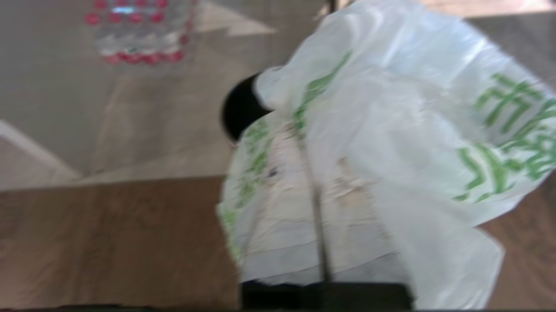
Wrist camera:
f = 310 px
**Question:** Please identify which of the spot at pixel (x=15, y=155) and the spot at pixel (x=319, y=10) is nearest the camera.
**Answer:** the spot at pixel (x=15, y=155)

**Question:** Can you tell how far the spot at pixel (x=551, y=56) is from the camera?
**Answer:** 95 cm

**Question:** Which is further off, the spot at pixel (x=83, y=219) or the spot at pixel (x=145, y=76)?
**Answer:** the spot at pixel (x=145, y=76)

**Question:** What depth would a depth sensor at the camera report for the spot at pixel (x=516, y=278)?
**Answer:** 68 cm

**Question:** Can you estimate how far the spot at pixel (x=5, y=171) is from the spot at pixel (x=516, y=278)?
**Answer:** 132 cm

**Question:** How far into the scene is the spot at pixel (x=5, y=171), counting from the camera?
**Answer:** 88 cm

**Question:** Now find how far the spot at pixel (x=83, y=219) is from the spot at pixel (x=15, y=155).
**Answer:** 33 cm

